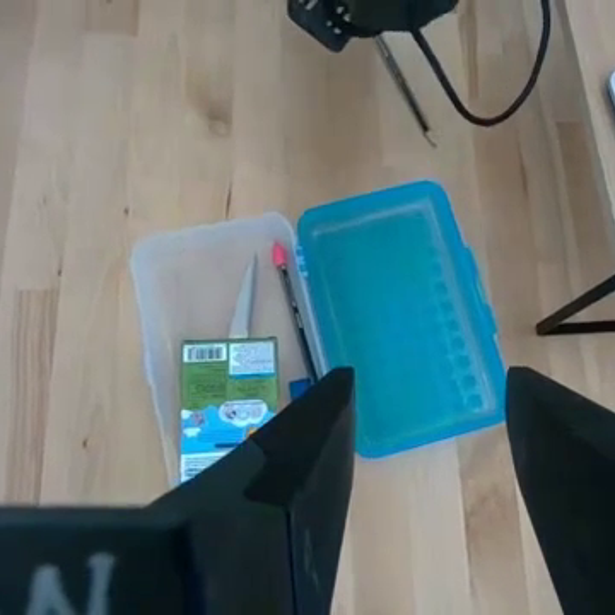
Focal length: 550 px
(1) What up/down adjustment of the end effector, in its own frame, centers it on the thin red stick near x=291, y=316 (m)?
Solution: Down: 0.118 m.
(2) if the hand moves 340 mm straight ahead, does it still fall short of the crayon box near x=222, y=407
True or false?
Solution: False.
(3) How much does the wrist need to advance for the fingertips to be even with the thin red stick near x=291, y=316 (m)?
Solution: Approximately 0.347 m.
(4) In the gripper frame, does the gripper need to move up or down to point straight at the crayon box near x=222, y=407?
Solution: Down.
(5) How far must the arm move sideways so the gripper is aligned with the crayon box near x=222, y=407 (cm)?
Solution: Left: 12.0 cm.
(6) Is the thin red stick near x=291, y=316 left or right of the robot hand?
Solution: Left.
